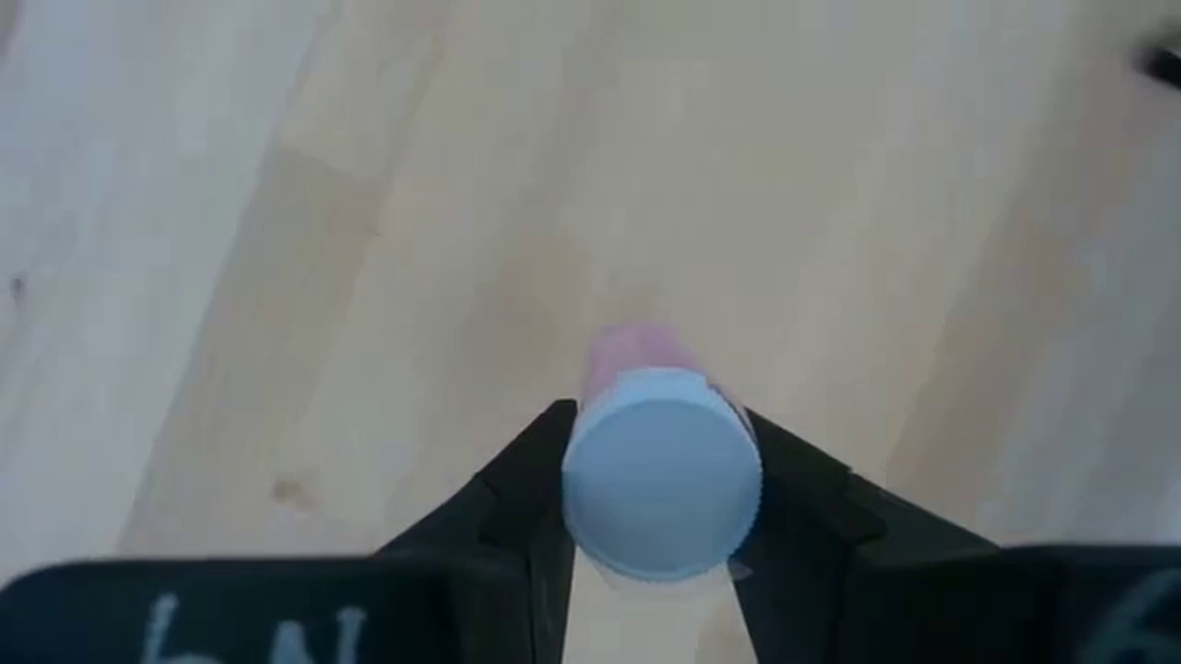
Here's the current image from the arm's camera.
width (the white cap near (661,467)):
0.026 metres.
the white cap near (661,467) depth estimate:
0.078 metres.
